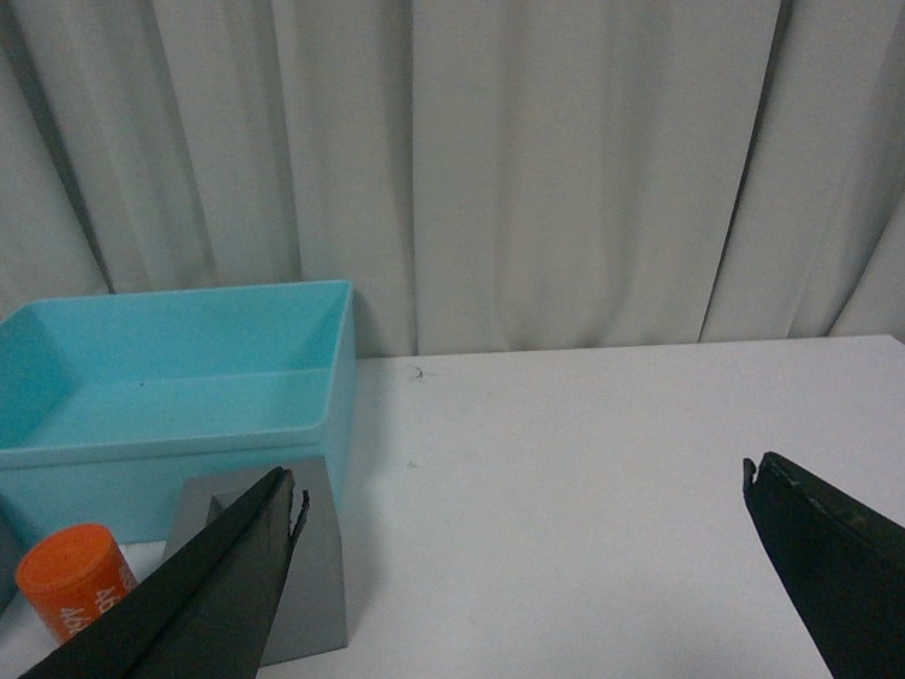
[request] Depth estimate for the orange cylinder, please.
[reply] 29 cm
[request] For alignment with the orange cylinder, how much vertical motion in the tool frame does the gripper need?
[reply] down 18 cm
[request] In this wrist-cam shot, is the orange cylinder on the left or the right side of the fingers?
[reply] left
